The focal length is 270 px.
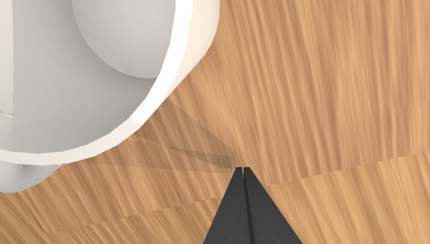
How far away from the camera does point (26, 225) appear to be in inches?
7.43

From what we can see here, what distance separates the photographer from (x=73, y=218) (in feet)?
0.591

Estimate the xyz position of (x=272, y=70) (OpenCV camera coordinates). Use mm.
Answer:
(30, -26, 137)

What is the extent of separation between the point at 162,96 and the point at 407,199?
6.89 inches

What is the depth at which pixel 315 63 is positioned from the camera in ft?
0.440

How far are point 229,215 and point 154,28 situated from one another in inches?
3.67

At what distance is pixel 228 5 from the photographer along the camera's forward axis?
0.127 m

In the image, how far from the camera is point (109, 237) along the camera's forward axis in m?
0.187

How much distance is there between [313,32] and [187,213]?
132 millimetres

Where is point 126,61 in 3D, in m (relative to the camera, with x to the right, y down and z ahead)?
(-0.046, -0.031, 0.136)

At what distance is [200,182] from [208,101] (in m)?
0.051

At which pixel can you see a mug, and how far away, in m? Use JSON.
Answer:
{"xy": [88, 75], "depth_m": 0.116}

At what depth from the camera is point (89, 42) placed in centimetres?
13.4

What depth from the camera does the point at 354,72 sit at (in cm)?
13.4

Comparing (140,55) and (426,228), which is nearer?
(140,55)

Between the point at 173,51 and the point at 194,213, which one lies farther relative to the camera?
the point at 194,213

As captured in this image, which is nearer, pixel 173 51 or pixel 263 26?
pixel 173 51

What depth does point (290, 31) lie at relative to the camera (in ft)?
0.425
